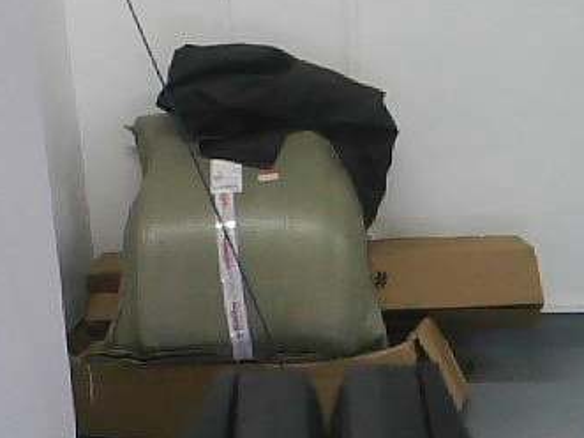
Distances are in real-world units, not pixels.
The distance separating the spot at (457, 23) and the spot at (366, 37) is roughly 24.6 cm.
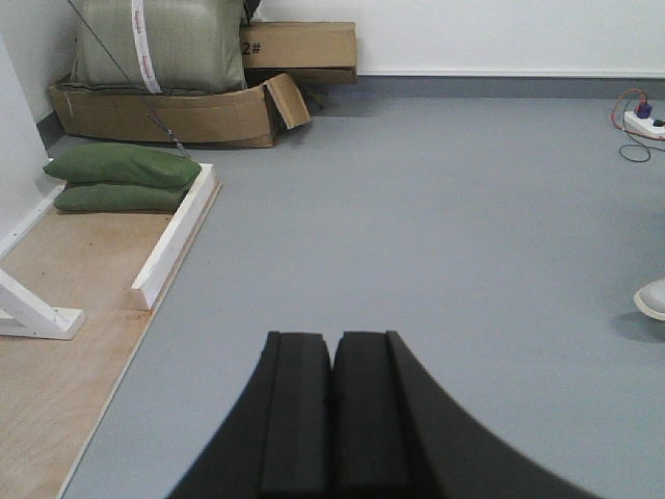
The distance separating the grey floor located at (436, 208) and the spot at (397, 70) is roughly 99.5 cm.
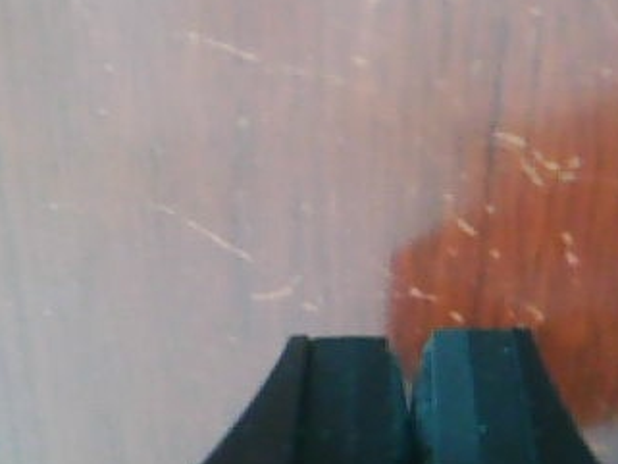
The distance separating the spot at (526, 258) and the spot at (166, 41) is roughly 5.6 cm.
